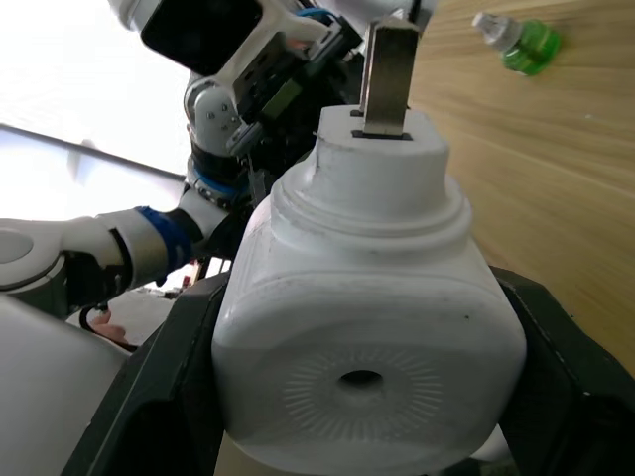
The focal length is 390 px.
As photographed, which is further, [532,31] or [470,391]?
[532,31]

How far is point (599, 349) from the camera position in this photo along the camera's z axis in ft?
0.200

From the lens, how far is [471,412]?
74 mm

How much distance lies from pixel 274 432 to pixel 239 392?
0.014m

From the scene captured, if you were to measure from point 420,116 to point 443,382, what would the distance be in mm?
51

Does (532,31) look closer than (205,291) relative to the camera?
No

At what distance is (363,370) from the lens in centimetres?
7.6

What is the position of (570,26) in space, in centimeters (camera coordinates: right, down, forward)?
(21.7, -18.3, 32.7)

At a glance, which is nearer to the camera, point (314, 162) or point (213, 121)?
point (314, 162)

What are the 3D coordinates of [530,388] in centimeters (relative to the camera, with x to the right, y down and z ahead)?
(3.7, 2.6, 6.7)

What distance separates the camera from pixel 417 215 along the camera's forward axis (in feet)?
0.210

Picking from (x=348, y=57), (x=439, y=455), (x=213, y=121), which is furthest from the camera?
(x=213, y=121)

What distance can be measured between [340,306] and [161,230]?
287 millimetres

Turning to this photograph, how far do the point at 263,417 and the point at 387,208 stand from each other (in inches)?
1.84

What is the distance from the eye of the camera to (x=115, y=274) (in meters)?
0.290

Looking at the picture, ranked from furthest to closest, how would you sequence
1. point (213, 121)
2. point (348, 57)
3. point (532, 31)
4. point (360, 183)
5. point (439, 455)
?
point (532, 31) → point (213, 121) → point (348, 57) → point (439, 455) → point (360, 183)

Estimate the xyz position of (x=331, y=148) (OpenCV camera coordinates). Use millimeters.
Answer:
(2, -15, 62)

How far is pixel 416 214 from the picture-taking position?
0.064m

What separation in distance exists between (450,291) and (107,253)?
284mm

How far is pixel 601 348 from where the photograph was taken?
0.201 ft

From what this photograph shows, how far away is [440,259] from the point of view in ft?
0.216

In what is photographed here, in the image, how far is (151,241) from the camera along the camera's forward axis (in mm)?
307
